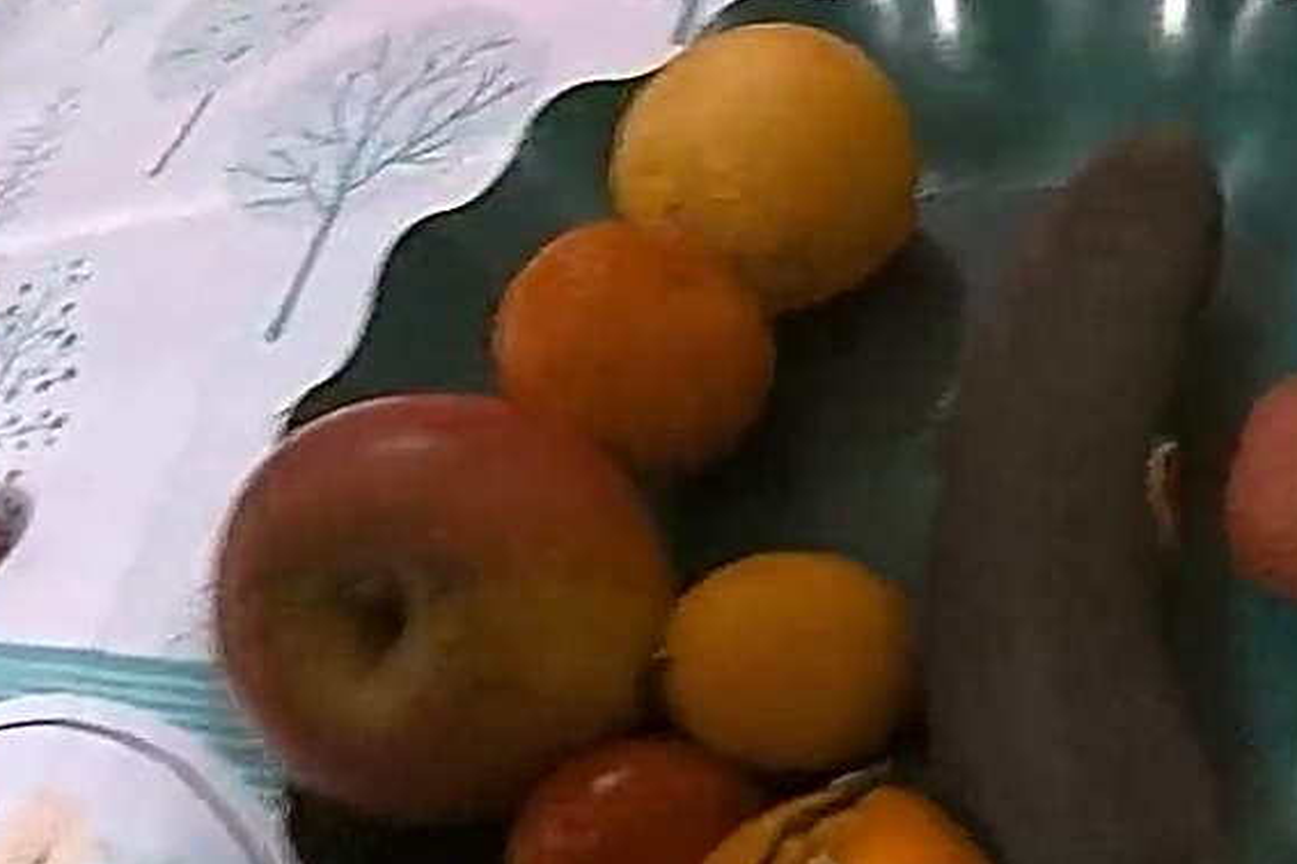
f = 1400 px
Where in the image can you see a dark banana? (1087, 574)
Is a red apple in the frame? Write 1 for yes and 0 for no. 1
